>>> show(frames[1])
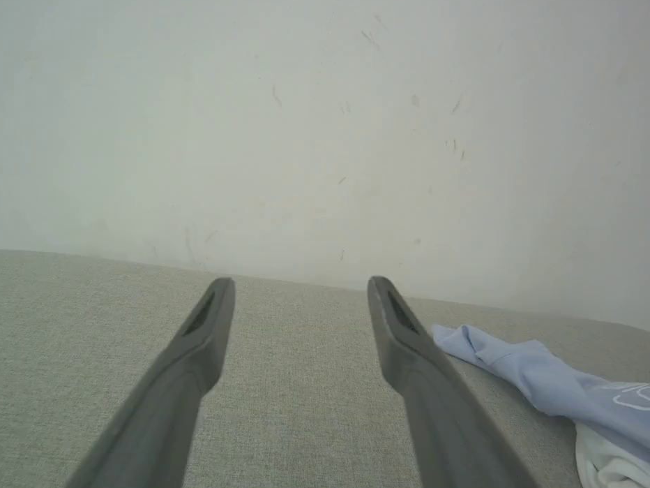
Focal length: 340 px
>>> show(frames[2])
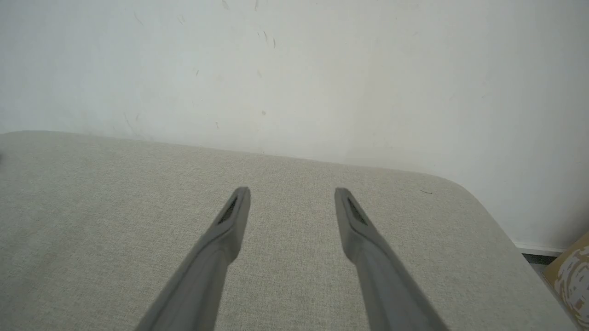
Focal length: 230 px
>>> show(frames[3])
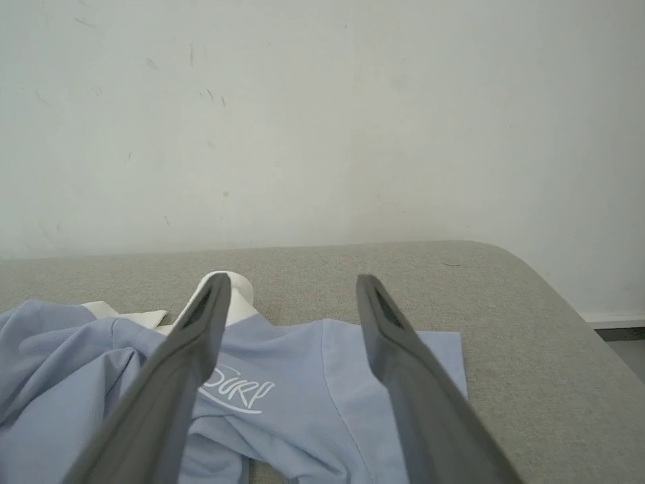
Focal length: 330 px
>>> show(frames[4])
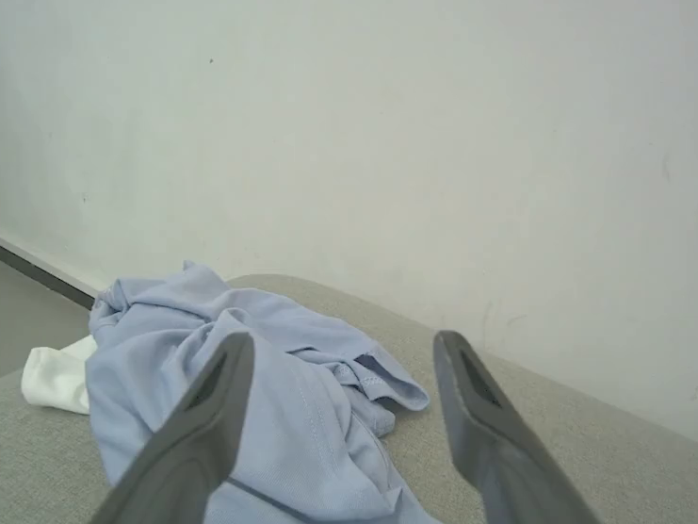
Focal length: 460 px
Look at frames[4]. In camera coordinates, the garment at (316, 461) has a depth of 255 mm.
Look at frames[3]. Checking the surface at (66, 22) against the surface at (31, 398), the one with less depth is the surface at (31, 398).
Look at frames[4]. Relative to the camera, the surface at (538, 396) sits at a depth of 413 mm.
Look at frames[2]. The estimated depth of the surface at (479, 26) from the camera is 393 mm.
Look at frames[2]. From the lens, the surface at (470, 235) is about 314 mm away.
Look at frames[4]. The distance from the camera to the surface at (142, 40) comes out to 766 mm.
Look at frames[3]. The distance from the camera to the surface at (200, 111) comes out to 503 mm.
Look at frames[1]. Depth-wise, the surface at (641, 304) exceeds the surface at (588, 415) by 474 mm.
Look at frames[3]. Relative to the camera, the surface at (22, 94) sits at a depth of 475 mm.
